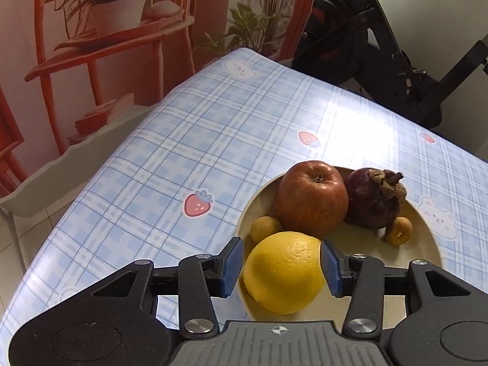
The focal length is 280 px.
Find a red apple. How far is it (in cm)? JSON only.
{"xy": [311, 197], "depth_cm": 20.4}
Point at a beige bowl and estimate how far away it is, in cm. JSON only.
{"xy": [351, 239], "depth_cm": 24.9}
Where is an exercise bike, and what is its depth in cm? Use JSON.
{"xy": [334, 49], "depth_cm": 105.2}
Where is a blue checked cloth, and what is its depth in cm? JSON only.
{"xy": [171, 193], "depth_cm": 24.6}
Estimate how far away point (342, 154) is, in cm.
32.9
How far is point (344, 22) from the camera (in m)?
0.931
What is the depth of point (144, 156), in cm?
26.5
